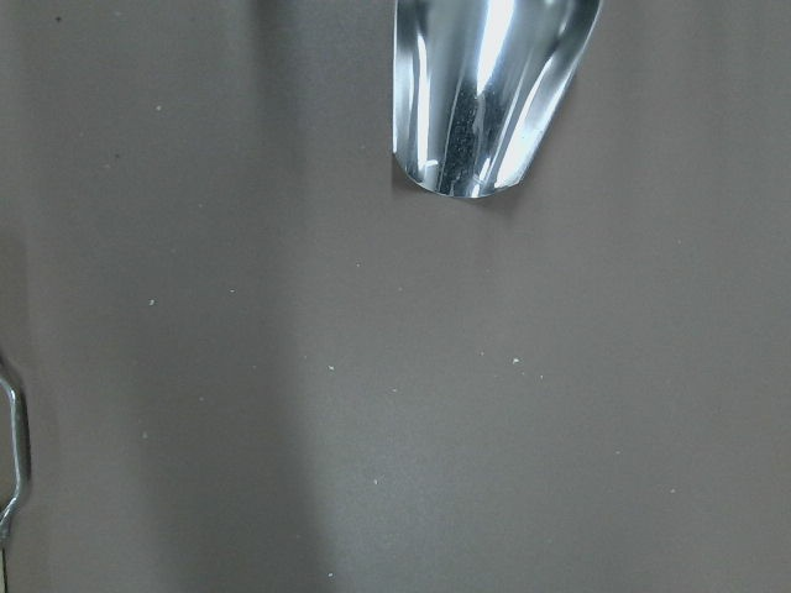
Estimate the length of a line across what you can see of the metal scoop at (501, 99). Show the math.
Real size ~ 8.6 cm
Edge pixels: (393, 99), (562, 99)
Apparent size = 562 - 393 = 169 px
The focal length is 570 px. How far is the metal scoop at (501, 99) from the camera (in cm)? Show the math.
Depth = focal length * real size / apparent size = 570 * 8.6 / 169 = 29.0 cm
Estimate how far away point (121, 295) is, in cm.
30.8
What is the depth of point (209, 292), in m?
0.310
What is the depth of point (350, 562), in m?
0.325
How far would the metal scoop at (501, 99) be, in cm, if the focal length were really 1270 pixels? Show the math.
Depth = focal length * real size / apparent size = 1270 * 8.6 / 169 = 64.6 cm
